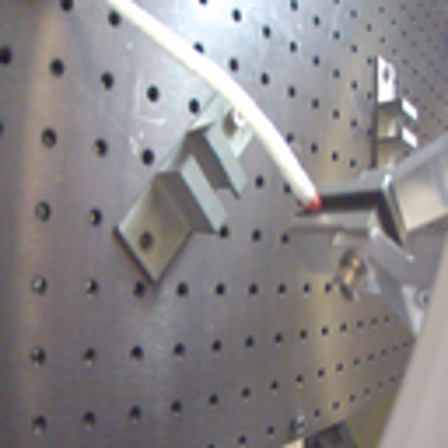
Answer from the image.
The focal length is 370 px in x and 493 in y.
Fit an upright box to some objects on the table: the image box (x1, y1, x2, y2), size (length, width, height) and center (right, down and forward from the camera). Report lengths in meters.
1. metal bracket: [119, 98, 252, 280], [0.084, 0.031, 0.030], [-0.012, -0.017, 0.182] m

